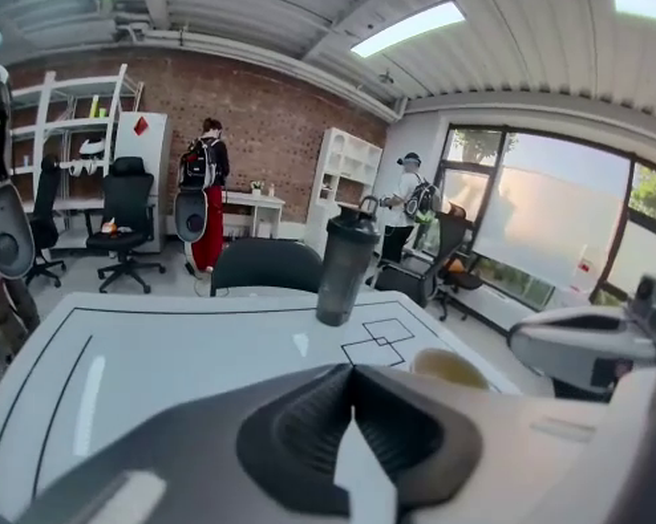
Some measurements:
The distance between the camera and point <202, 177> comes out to 1.58 m.
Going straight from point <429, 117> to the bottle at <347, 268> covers 3.62 m.
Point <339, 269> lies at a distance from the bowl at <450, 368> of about 0.24 m.
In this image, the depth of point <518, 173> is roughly 1.81 m.
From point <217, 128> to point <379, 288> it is 2.19 m.
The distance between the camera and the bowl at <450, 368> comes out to 0.26 m.
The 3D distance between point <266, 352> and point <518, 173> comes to 3.24 m.
